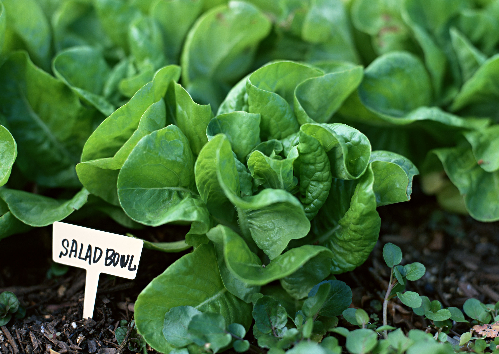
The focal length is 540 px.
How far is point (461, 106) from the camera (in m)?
0.660
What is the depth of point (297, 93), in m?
0.541
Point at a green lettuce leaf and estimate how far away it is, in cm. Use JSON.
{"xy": [123, 136], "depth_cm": 52.9}
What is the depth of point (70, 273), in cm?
57.9
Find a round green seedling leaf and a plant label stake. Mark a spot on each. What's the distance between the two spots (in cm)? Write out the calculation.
Round green seedling leaf: pixel (269, 314), depth ≈ 47.9 cm
Plant label stake: pixel (94, 255), depth ≈ 51.6 cm
Offset in the image plane ≈ 17.0 cm
Depth offset = 51.6 - 47.9 = 3.7 cm
Distance = √(offset in the image plane² + depth offset²) = √(17.0² + 3.7²) = 17.4 cm
